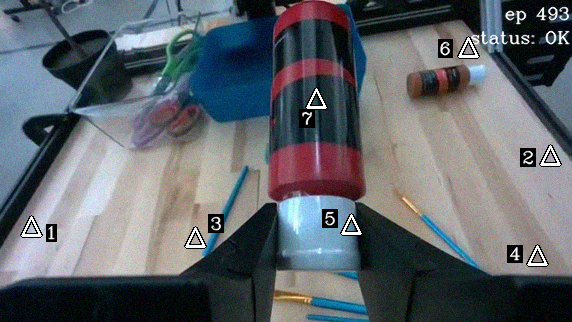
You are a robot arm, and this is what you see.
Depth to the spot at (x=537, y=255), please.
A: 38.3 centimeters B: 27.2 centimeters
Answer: B
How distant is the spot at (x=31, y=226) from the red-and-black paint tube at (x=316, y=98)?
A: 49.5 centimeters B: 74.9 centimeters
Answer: A
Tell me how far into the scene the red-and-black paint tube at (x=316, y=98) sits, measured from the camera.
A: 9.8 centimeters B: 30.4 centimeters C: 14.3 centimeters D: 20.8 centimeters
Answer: A
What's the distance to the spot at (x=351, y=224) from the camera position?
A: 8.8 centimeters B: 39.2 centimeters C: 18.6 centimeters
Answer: A
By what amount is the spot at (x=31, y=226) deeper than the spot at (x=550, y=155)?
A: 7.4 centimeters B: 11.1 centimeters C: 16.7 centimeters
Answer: A
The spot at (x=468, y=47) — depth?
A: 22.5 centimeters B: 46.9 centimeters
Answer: B
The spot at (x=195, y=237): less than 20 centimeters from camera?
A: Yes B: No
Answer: B
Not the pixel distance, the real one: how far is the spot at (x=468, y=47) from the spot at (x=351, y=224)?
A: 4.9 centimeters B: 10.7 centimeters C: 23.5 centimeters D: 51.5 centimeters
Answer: D
